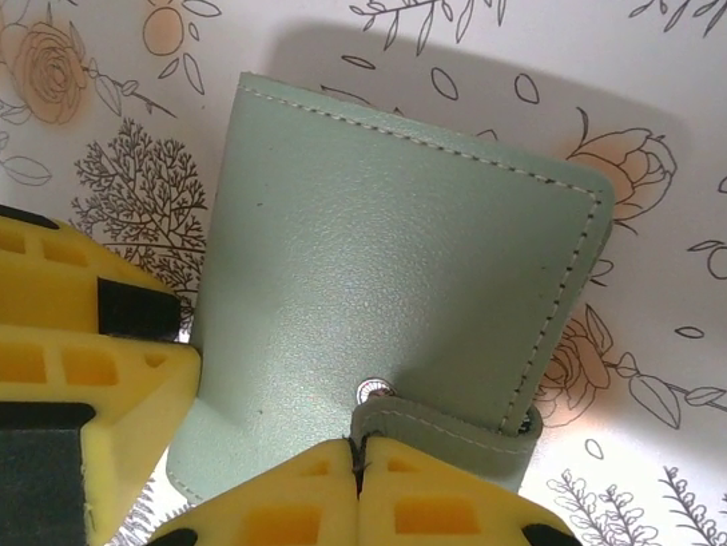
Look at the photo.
Question: Give the depth of point x=630, y=106 relative to the camera. Give it in mm. No need to be exact.
Answer: 91 mm

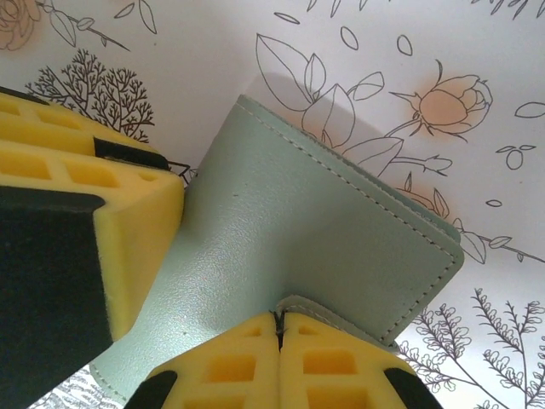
Question: Give the depth of point x=344, y=281 relative to the camera. Give it in mm. No need to be exact.
Answer: 91 mm

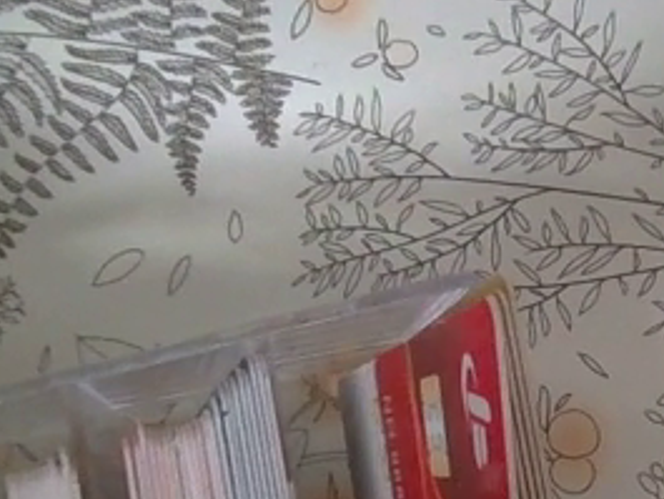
Question: Give the depth of point x=181, y=126 relative to the camera. Give it in mm. No need to be exact.
Answer: 219 mm

